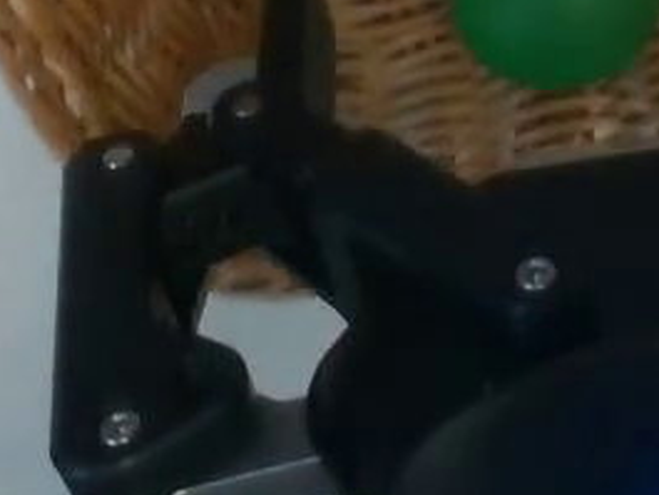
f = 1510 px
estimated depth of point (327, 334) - 41.5 centimeters
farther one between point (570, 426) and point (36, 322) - Point (36, 322)
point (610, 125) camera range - 31.2 centimeters
